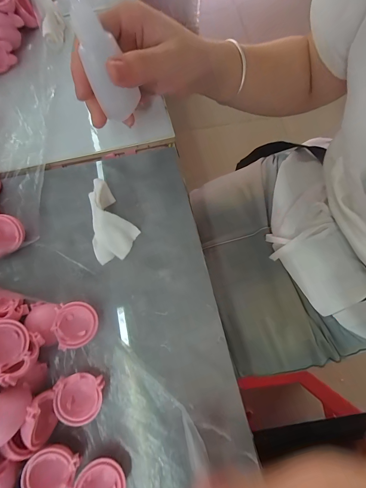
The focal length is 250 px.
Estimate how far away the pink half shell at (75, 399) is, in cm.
16.5
